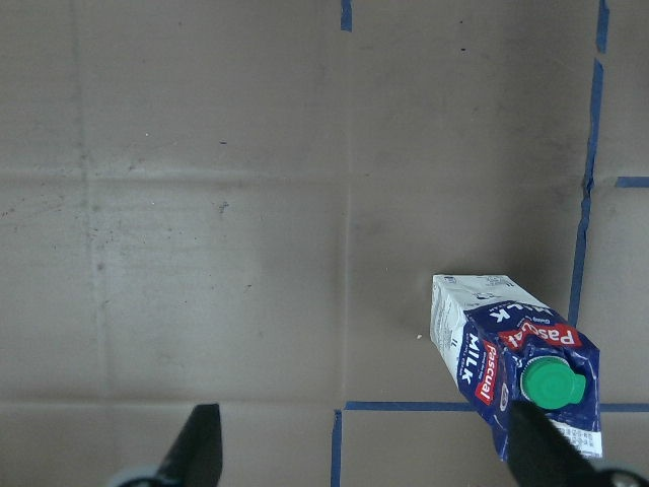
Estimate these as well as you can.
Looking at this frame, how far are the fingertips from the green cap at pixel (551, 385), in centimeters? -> Something like 18 centimeters.
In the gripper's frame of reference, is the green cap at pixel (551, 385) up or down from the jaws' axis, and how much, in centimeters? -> Move 4 centimeters down.
